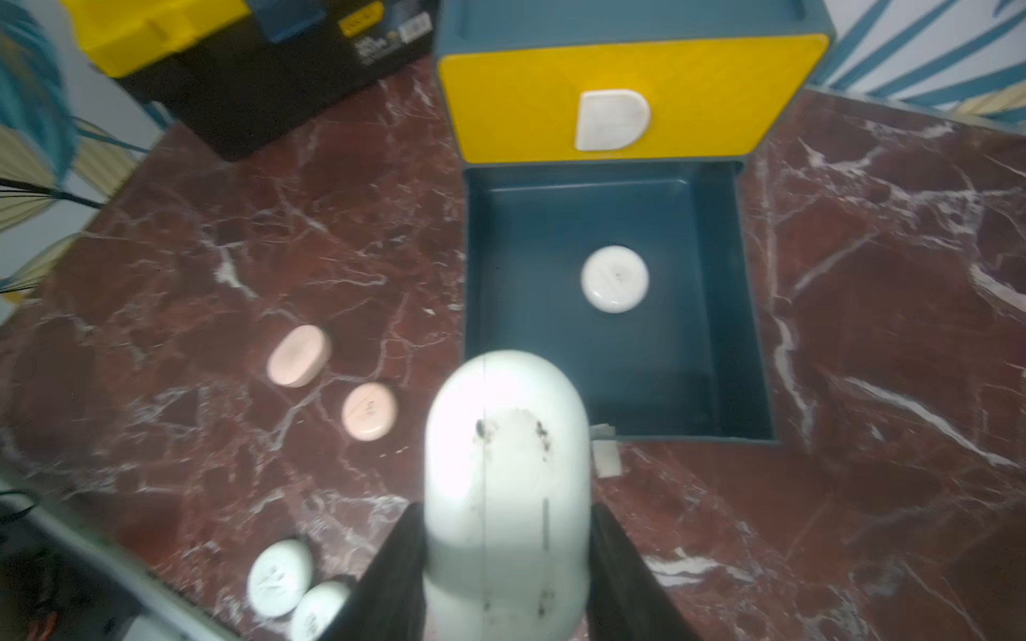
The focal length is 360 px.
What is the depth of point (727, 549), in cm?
29.0
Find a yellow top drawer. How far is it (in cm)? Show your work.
Location: (717, 87)
Endpoints: (450, 111), (793, 94)
Span in pixels = √((793 − 450)² + (111 − 94)²) = 343 px
Physical span ≈ 18.4 cm
Depth = focal length × physical span / span in pixels = 360 × 18.4 / 343 = 19.3 cm
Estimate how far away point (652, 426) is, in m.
0.266
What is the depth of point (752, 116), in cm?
20.2
